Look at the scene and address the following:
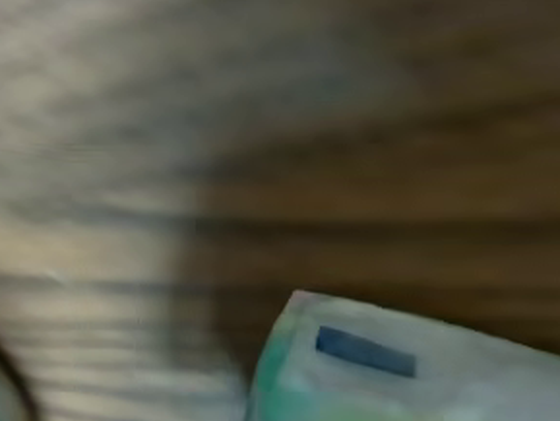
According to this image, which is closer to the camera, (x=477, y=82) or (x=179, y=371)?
(x=477, y=82)

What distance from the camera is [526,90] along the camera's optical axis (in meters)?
0.079

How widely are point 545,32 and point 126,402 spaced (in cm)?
8.8

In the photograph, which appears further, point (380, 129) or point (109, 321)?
point (109, 321)

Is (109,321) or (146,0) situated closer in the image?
(146,0)

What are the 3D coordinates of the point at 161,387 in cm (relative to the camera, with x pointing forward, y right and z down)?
(10.9, -2.1, 3.2)

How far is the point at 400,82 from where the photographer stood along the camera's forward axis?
8.2cm

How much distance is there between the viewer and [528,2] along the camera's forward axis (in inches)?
2.99

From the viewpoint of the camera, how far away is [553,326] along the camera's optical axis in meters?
0.088

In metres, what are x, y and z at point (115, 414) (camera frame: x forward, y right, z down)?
(0.115, -0.031, 0.039)

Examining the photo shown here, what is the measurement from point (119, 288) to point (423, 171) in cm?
5.2

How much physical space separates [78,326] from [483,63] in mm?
77

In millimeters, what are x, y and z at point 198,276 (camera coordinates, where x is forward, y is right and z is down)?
(99, -13, 11)

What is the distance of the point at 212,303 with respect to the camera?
0.100 m

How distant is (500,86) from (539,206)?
0.052 feet

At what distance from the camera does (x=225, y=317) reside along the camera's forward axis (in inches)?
3.96

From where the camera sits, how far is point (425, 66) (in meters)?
0.081

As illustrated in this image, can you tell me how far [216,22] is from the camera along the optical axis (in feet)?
0.278

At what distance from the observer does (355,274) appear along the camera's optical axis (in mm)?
93

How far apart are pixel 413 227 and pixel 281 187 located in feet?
0.061
